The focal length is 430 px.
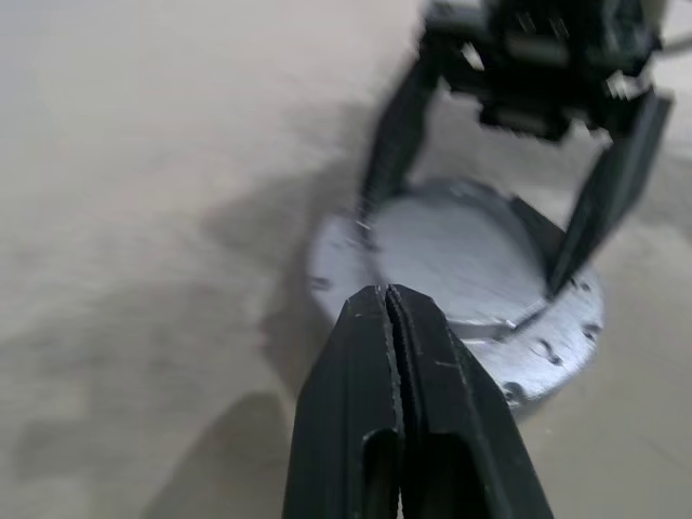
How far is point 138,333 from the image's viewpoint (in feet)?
0.500

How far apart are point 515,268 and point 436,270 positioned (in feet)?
0.080

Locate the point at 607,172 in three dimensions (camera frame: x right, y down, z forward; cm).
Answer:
(7.7, -2.7, 12.6)

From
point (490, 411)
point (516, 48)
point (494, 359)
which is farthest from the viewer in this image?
point (516, 48)

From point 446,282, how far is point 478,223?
0.028 m

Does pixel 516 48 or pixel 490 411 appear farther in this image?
pixel 516 48

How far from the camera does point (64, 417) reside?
13.2 centimetres

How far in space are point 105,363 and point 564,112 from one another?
18.6 centimetres

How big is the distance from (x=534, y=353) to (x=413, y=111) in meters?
0.090

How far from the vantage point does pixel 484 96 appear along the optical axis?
0.539ft

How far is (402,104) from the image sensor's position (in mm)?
151

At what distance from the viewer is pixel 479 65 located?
16.2 cm

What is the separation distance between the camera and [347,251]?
14.0 centimetres

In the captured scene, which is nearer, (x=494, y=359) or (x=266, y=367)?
(x=494, y=359)

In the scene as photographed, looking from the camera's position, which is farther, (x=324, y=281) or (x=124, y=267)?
(x=124, y=267)

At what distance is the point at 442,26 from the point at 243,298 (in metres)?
0.124

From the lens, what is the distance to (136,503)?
0.383 feet

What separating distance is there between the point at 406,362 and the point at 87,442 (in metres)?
0.116

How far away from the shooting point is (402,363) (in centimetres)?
6.7

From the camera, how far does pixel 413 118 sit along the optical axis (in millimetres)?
151

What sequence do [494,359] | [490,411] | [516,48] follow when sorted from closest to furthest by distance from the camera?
[490,411] → [494,359] → [516,48]

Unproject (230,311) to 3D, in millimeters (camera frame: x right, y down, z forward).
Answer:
(-46, 19, 160)

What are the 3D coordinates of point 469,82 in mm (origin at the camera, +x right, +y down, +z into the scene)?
(46, -69, 163)
